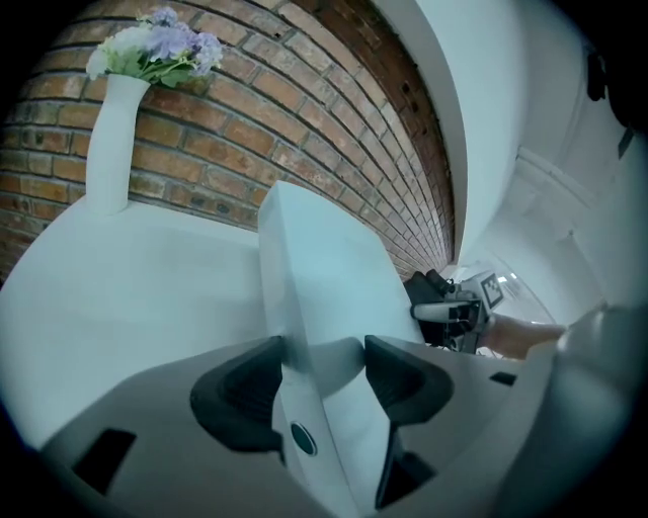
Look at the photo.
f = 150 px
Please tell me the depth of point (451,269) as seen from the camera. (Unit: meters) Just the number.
2.60
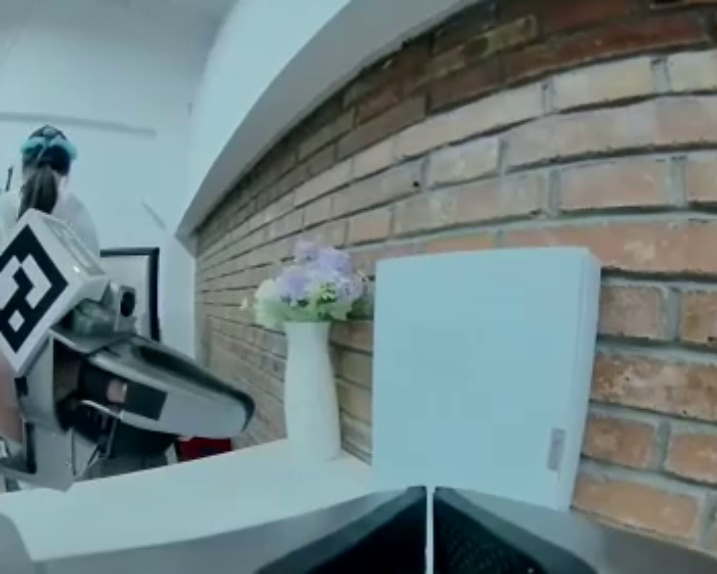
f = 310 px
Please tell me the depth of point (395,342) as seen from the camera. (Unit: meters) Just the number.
0.35
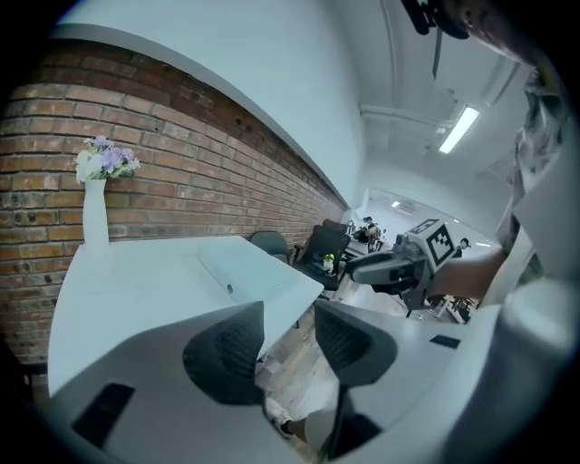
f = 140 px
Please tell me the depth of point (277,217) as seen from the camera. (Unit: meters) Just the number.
1.16
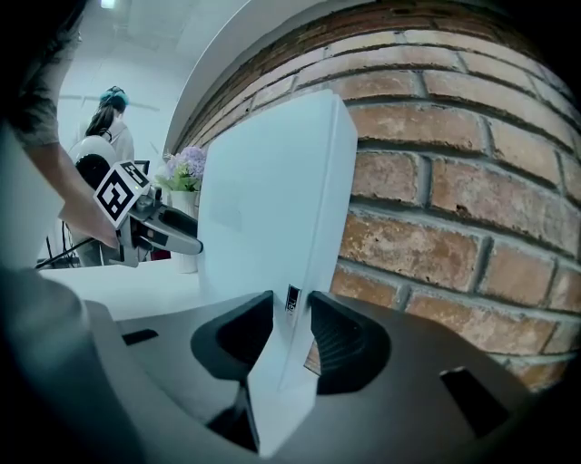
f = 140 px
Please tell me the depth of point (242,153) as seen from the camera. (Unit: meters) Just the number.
0.13
